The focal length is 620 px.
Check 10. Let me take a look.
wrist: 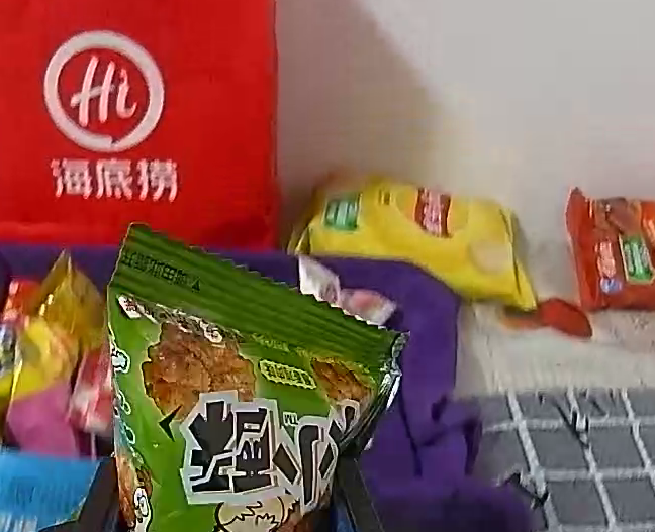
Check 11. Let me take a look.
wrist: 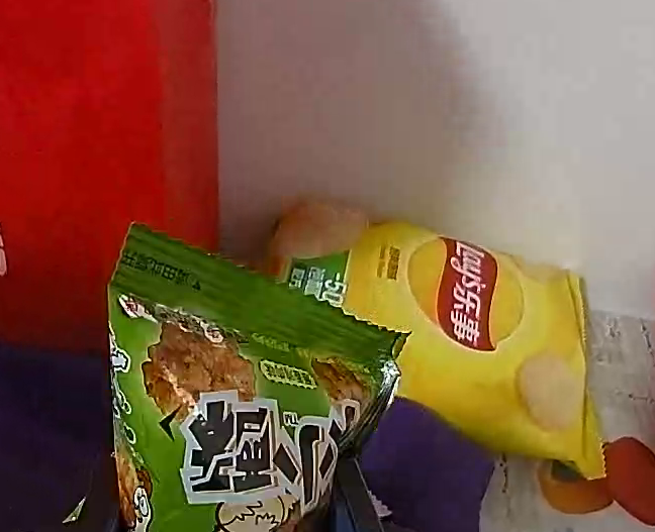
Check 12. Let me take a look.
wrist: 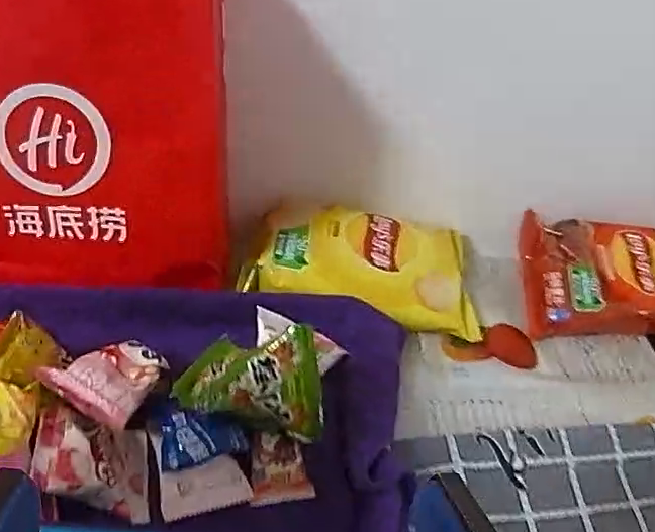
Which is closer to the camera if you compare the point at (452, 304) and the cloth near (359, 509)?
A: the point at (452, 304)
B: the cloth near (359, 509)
B
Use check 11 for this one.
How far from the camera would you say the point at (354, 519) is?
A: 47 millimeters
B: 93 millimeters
B
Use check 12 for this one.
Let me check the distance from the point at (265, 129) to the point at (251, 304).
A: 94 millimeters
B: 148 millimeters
B
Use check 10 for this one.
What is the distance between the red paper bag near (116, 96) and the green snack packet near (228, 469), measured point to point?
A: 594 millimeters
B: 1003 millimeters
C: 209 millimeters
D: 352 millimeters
D
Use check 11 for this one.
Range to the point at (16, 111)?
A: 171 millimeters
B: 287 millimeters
A
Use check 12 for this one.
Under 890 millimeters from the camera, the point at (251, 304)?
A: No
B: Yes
B
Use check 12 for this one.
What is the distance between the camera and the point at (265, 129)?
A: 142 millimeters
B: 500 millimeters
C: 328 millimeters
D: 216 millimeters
B
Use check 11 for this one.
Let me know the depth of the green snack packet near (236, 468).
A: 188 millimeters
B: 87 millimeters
B
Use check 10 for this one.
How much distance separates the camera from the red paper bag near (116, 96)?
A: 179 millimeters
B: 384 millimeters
B
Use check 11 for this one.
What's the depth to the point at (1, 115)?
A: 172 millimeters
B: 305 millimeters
A
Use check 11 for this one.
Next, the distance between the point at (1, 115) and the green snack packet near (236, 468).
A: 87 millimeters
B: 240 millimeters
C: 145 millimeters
C
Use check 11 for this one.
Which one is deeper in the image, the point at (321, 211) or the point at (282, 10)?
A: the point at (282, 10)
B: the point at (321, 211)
B
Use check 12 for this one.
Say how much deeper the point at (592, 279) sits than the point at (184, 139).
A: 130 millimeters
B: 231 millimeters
A
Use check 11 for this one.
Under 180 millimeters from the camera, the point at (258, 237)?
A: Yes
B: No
B
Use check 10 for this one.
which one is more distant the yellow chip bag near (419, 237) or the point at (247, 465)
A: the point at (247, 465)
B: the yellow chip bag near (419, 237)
B
